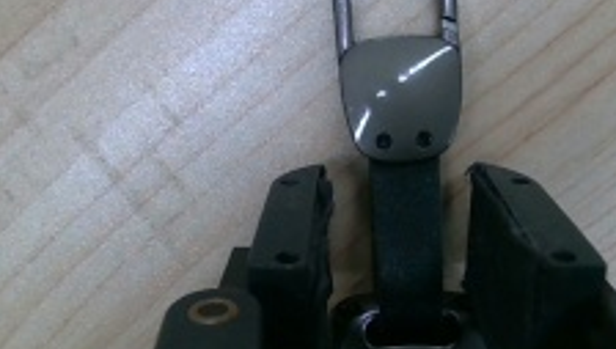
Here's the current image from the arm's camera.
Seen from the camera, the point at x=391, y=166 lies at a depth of 8.8 cm.
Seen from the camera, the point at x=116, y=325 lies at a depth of 12.0 cm.
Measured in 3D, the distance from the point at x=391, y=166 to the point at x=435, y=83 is 1.4 cm.
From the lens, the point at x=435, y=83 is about 8.5 cm away.
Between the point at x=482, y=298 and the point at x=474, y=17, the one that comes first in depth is the point at x=482, y=298.
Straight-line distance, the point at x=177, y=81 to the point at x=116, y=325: 5.0 cm.
